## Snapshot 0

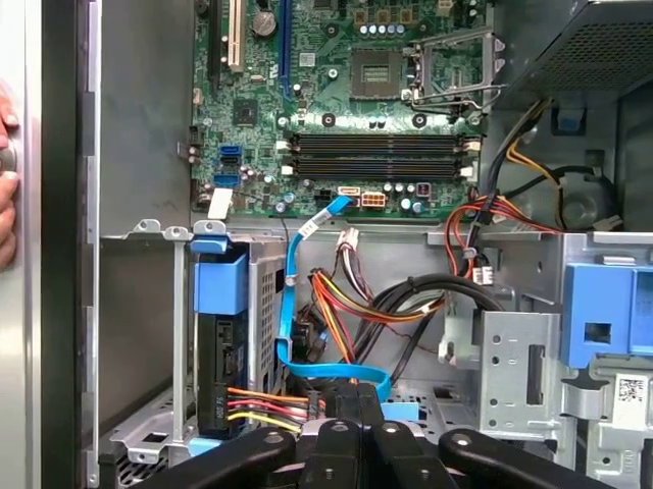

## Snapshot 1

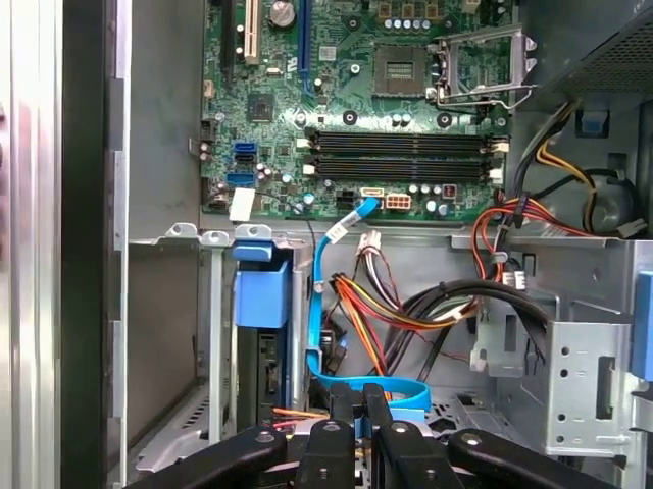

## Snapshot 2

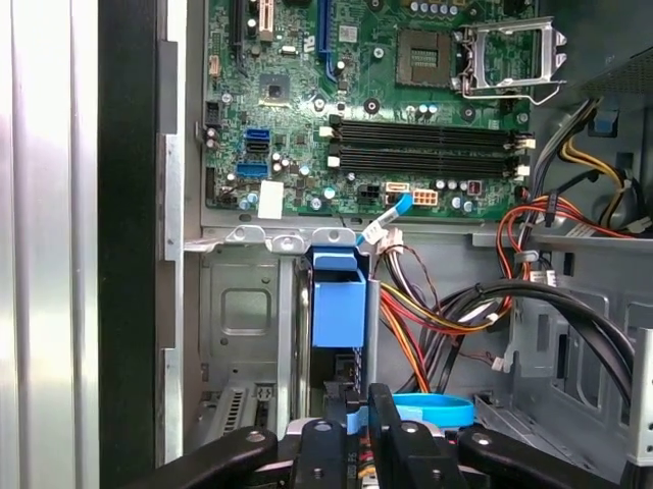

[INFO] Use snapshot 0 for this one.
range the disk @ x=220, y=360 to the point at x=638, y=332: 198mm
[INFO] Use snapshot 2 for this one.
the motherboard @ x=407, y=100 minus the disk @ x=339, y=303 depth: 138mm
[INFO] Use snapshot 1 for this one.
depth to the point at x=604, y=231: 321mm
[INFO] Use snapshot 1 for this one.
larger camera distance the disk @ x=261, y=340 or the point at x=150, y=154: the point at x=150, y=154
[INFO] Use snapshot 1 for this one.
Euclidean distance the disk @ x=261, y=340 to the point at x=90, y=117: 124mm
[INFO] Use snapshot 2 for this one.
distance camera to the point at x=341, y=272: 161mm
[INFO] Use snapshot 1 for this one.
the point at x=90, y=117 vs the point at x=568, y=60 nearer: the point at x=90, y=117
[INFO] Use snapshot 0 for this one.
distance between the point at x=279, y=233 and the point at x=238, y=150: 78mm
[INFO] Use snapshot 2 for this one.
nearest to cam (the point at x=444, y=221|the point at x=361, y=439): the point at x=361, y=439
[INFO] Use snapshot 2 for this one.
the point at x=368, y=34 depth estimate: 292mm
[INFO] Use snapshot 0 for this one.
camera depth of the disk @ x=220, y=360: 210mm
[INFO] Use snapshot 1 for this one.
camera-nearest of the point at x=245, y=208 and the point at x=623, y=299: the point at x=623, y=299
